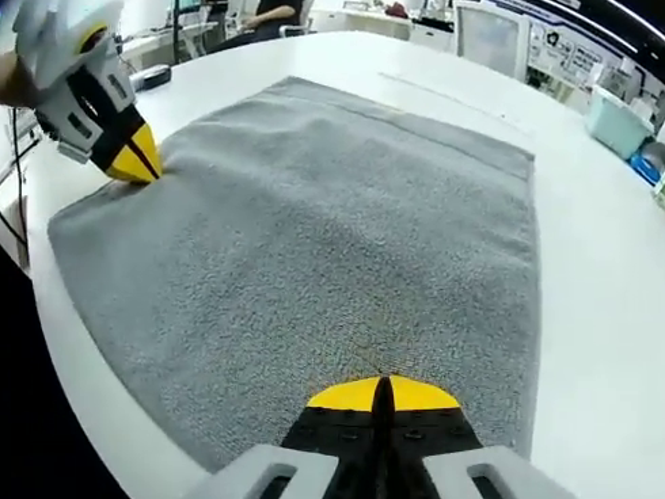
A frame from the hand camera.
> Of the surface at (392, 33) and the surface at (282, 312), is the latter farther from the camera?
nope
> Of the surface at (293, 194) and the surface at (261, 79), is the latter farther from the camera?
yep
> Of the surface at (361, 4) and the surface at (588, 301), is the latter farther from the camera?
nope
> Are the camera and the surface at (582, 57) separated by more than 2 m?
yep
